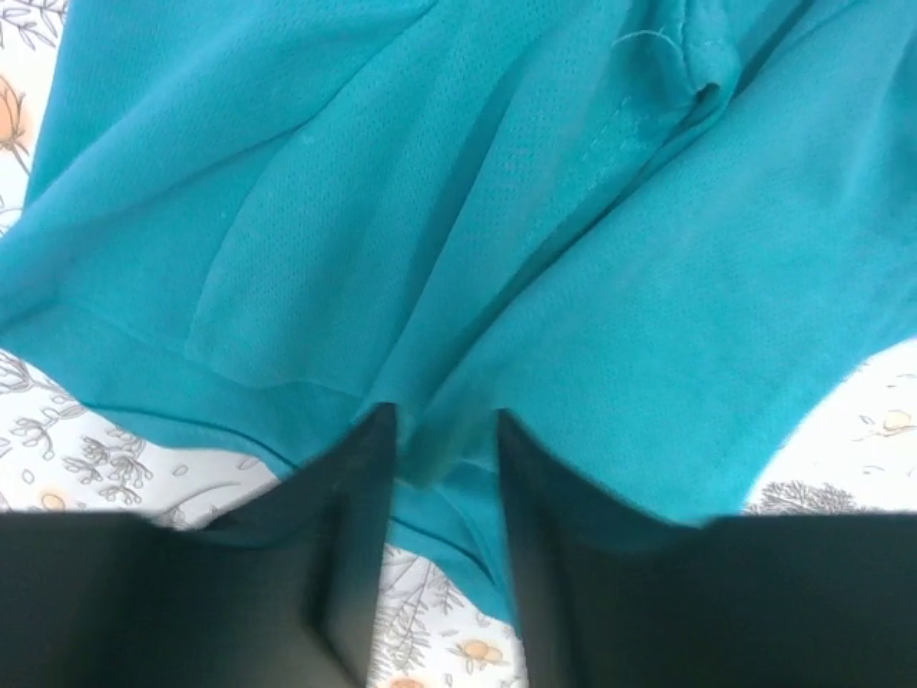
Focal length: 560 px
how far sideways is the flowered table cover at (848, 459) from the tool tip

Right 5.2 inches.

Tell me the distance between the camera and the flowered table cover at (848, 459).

7.2 inches.

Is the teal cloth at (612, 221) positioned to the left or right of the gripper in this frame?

Right.

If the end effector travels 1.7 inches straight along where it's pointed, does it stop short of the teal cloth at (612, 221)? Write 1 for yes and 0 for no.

0

